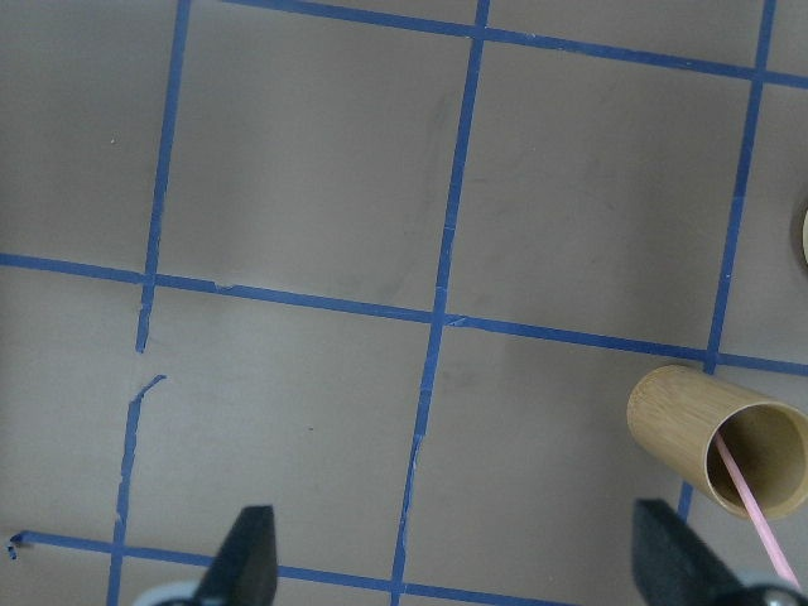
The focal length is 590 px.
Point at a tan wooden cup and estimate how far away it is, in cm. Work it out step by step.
Pixel: (679, 404)
Endpoints: (700, 489), (743, 387)
Size in pixels = sqrt((743 - 700)^2 + (489 - 387)^2) = 111 px
Actual size ≈ 7.5 cm
Distance from the camera = focal length * actual size / size in pixels = 590 * 7.5 / 111 = 39.9 cm
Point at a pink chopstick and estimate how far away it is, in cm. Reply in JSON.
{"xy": [773, 548], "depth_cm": 35.8}
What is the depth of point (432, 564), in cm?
51.3
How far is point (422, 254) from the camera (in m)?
0.494
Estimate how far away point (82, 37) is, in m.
0.481
